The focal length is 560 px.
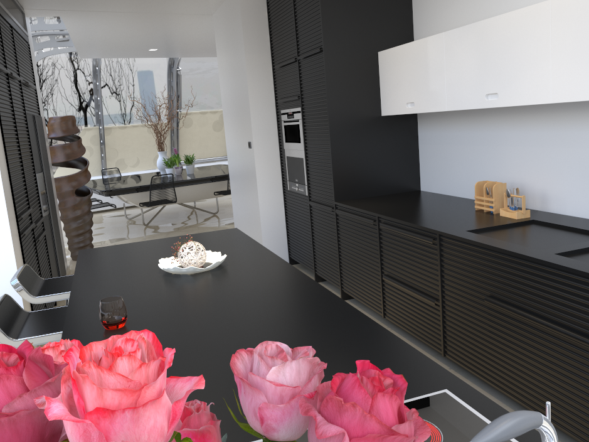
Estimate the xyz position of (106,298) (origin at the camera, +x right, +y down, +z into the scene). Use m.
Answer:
(-0.69, 0.28, 2.05)

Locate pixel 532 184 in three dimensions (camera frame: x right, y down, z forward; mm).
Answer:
(1526, -231, 3539)

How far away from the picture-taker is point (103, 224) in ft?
32.6

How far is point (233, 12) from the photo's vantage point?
582cm

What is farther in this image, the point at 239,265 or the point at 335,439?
the point at 239,265

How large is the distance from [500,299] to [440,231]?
0.55m

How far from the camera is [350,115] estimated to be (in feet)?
14.8

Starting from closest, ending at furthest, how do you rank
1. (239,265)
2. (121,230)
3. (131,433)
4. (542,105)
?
(131,433), (239,265), (542,105), (121,230)

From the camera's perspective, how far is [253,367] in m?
0.32

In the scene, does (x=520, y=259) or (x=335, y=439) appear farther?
(x=520, y=259)

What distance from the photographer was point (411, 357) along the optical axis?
1.57 metres

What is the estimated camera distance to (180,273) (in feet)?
8.78

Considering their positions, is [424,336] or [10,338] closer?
[10,338]

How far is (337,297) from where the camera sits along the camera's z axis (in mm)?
2151

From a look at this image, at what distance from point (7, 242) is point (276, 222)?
279cm

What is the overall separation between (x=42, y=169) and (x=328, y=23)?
315cm

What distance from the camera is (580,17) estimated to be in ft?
8.57

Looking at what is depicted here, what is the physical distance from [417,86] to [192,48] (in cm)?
640

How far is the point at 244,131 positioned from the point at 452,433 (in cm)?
515

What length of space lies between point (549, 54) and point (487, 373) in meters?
1.68

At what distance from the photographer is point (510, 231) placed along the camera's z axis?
3066mm

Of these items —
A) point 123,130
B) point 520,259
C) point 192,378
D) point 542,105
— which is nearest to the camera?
point 192,378

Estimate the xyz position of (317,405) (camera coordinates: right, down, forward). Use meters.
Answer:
(0.01, 0.10, 0.29)
